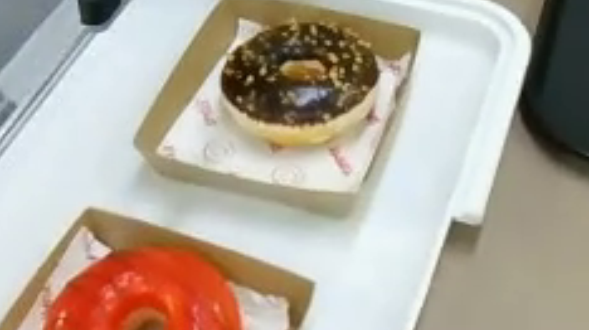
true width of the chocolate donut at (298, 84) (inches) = 3.6
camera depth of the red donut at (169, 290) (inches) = 16.8
